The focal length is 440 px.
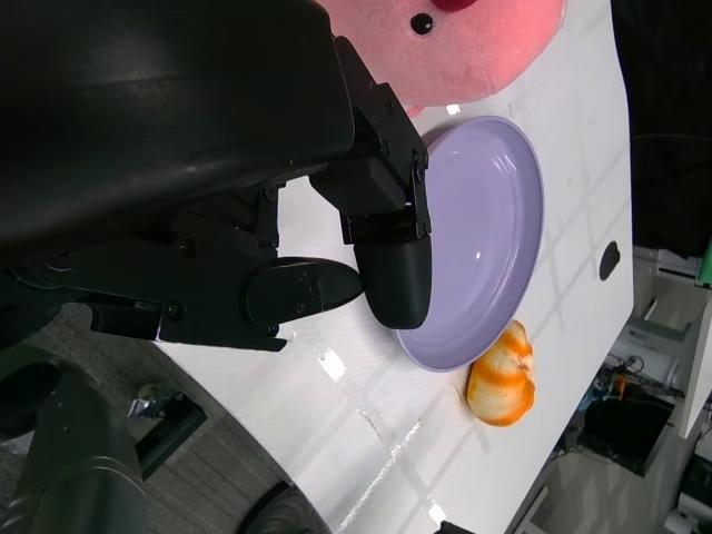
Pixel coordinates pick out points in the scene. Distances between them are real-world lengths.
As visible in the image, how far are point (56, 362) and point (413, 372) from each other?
471 mm

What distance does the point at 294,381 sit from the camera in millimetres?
288

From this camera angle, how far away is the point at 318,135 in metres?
0.08

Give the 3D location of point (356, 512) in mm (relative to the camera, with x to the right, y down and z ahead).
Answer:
(-5, 210, 374)

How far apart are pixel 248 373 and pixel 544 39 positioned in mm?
234

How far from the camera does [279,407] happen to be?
28.6cm

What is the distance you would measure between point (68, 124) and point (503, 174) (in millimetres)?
364

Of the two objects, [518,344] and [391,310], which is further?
[518,344]

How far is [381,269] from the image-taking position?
0.460 ft

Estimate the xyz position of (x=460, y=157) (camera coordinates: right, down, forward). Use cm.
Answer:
(7.5, -8.4, 33.7)

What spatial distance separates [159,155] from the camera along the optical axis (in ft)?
0.20

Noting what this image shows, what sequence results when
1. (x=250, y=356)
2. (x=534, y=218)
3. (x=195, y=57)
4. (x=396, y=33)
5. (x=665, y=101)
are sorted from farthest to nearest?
1. (x=665, y=101)
2. (x=534, y=218)
3. (x=250, y=356)
4. (x=396, y=33)
5. (x=195, y=57)

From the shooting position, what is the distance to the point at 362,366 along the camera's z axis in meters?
0.33

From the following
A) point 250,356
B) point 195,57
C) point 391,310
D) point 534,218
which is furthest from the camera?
point 534,218

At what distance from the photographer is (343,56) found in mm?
106

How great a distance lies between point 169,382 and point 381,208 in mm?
1019

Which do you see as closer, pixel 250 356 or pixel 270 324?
pixel 270 324

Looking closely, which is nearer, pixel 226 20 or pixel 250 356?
pixel 226 20

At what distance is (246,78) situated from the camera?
0.07 m

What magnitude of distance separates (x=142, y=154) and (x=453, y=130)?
0.896 feet

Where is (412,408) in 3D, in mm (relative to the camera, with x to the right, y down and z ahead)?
(44, 126, 391)

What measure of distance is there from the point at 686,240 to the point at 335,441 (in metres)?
0.92

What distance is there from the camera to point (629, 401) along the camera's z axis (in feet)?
8.26
